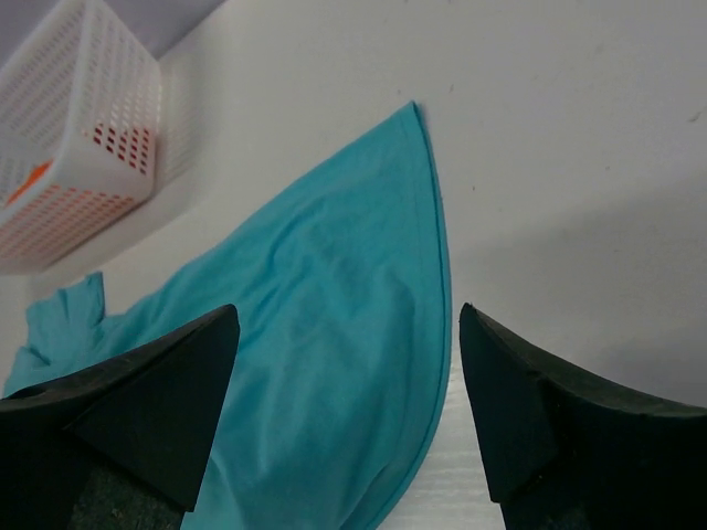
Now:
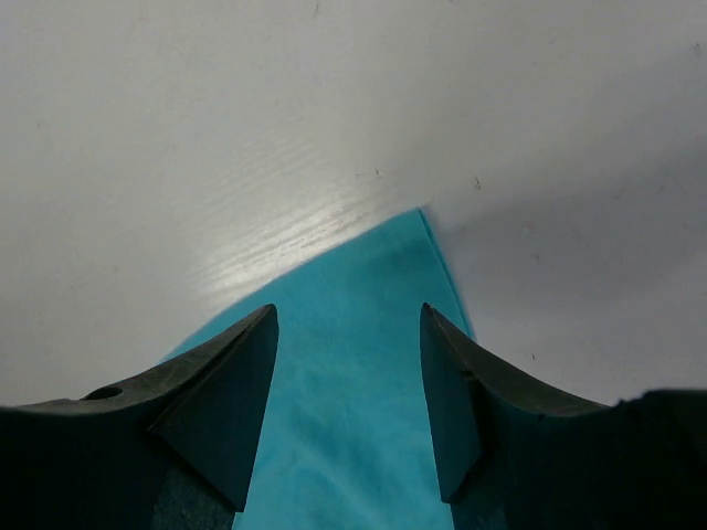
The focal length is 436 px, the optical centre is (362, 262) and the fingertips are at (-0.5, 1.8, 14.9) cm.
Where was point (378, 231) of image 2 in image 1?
[380, 127]
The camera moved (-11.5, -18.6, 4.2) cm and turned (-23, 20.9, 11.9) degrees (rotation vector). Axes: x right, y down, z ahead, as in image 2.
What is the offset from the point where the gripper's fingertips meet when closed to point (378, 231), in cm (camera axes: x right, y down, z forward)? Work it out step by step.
Match in image 1: (380, 127)
Lens distortion: small
With the camera's turn undone = (380, 127) rotated by (23, -20.9, -11.9) degrees = (135, -110)
Disparity in y = -110 - 231 = -341 px
Pixels from centre = -110 - 262 = -372 px
Depth = (focal length * move down - pixels from centre * move ahead) / disparity = (436 * (-18.6) - (-372) * 4.2) / (-341) = (-8109.6 - (-1562.4)) / (-341) = -6547.2 / (-341) = 19.2 cm
Right of the camera = (x - centre x) * depth / focal length = (378 - 362) * 19.2 / 436 = 0.7 cm
Down from the camera = (y - centre y) * depth / focal length = (231 - 262) * 19.2 / 436 = -1.4 cm
Offset = (right, down, depth) - fingertips = (0.7, -1.4, 19.2) - (-0.5, 1.8, 14.9) = (1.2, -3.2, 4.3) cm
Between the fingers? no
